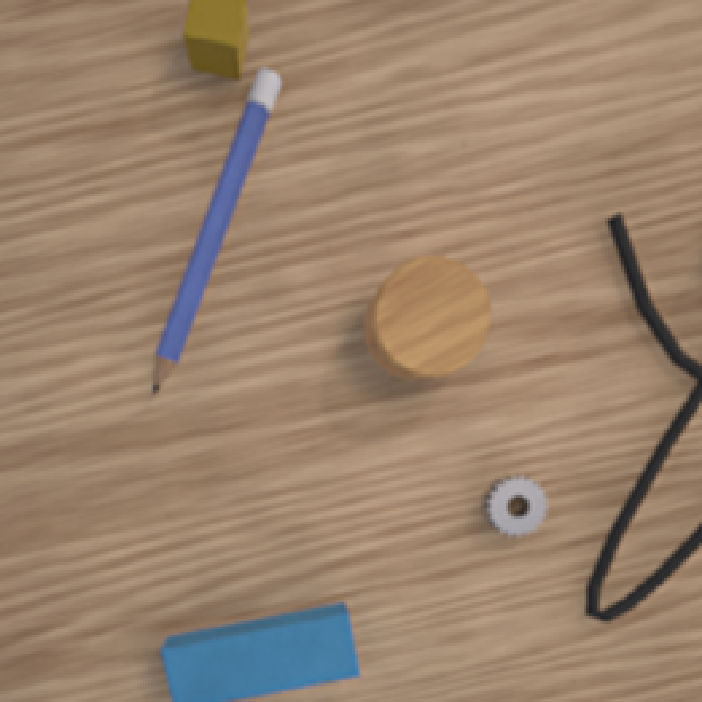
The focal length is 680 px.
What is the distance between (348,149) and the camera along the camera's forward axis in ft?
1.054

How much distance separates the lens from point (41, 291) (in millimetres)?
300

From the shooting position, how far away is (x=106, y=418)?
11.71 inches

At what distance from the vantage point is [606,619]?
0.307m

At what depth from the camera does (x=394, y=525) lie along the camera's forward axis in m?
0.307

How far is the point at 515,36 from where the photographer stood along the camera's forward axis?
33.4 centimetres

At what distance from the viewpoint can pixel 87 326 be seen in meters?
0.301

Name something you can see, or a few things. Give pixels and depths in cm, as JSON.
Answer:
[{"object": "pencil", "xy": [216, 224], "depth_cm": 30.1}, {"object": "cylinder", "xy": [429, 318], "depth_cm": 28.7}, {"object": "block", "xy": [259, 657], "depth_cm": 27.4}, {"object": "gear", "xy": [528, 509], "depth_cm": 30.5}]

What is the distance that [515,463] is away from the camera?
0.316m
